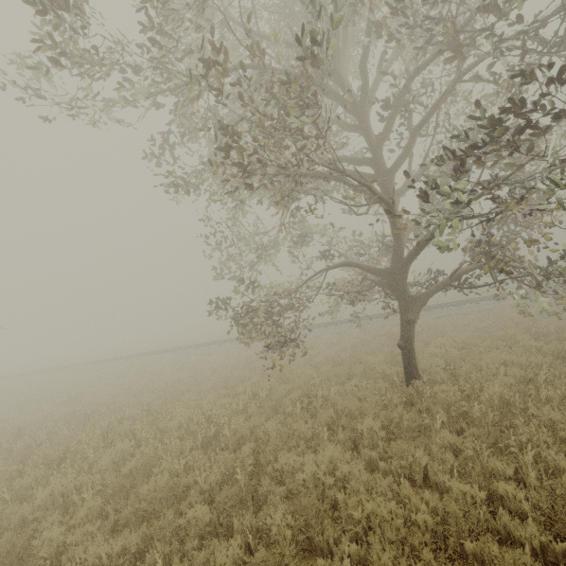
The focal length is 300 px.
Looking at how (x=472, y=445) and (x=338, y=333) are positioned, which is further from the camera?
(x=338, y=333)

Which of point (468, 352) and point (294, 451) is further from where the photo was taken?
point (468, 352)

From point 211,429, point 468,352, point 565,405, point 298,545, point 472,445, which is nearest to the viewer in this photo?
point 298,545

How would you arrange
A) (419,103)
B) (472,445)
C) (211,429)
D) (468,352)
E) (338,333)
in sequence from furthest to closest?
(338,333) > (468,352) > (419,103) > (211,429) > (472,445)

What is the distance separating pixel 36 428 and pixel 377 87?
642 inches

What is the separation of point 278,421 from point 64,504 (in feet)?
15.4

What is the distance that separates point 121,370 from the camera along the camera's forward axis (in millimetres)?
22346

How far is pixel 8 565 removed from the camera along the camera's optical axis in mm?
4722

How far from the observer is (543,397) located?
6.42 metres

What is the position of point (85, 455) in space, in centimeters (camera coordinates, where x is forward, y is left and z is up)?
(738, 485, -427)

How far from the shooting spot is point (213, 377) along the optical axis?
14264 millimetres

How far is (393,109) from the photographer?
27.5 ft

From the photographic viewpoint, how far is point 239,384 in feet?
39.4

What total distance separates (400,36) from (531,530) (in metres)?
12.1

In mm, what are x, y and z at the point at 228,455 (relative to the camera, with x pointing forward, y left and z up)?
(6586, 1195, -3812)

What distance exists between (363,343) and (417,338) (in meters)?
2.58

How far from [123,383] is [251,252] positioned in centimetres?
1132

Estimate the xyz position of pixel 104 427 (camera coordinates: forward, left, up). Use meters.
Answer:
(9.54, 5.66, -4.60)

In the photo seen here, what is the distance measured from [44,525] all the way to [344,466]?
5.25 meters

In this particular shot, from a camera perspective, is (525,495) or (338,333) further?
(338,333)

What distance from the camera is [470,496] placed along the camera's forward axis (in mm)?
4233
